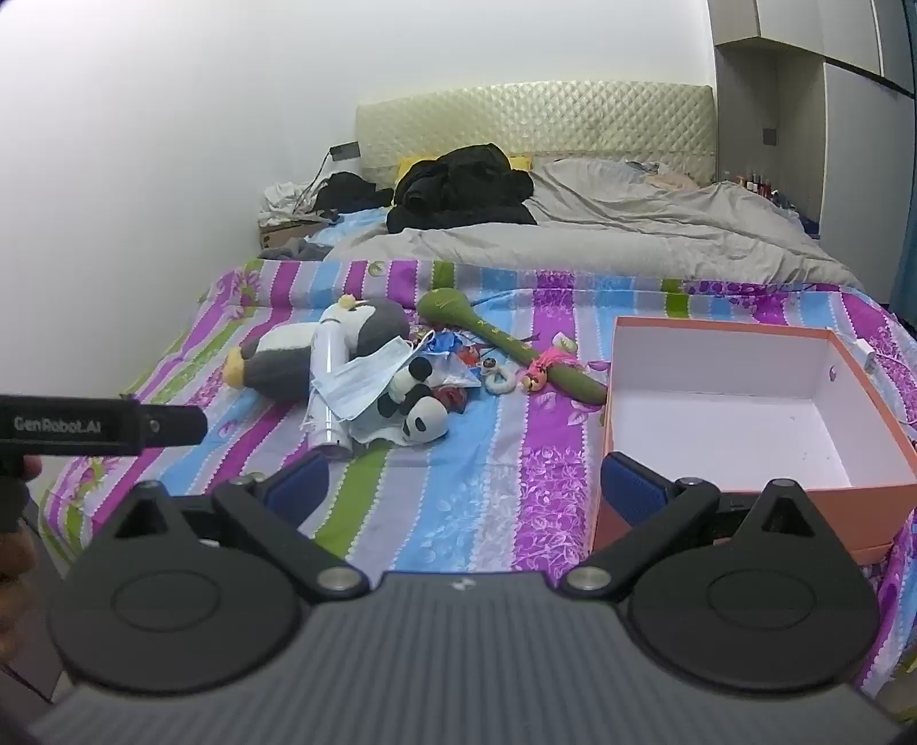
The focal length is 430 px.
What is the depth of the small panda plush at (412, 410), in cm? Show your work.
Real size ≈ 10.2 cm
Opposite edges: (399, 370), (423, 443)
Size in pixels = √((423 - 399)² + (443 - 370)²) = 77 px
Distance from the camera = focal length × real size / size in pixels = 430 × 10.2 / 77 = 57.0 cm
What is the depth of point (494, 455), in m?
0.504
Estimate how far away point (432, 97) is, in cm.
183.0
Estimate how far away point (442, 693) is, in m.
0.039
